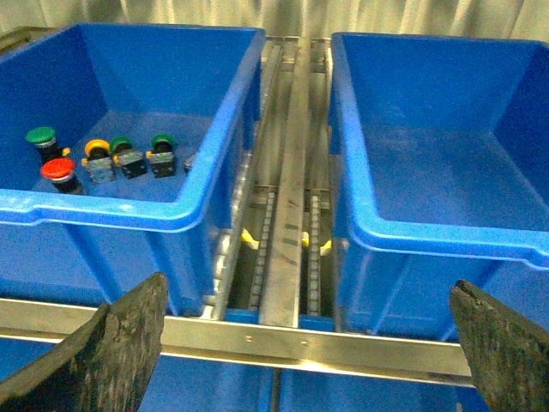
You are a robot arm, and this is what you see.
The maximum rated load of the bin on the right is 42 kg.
the depth at the green button seen at (122, 147) (centimeters)? 56.8 centimeters
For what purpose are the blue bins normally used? Storing and carrying items
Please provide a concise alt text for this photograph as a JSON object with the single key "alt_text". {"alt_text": "Two blue bins on a metal frame, one holding several small colored-top parts and the other empty, with gripper fingers in the foreground."}
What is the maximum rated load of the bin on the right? The maximum rated load of the bin on the right is 42 kg.
What's the z-distance of the roller rail seen at (292, 214) from the camera (centimeters)? 47.7 centimeters
Find the distance between the red button seen at (58, 170) and the camera. I need it in centimeters. 47.7 centimeters
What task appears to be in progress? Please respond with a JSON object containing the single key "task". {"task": "Apparently picking small parts from one bin and possibly moving them to the other"}
Say the depth of the surface at (521, 165). I need it in centimeters. 58.4 centimeters
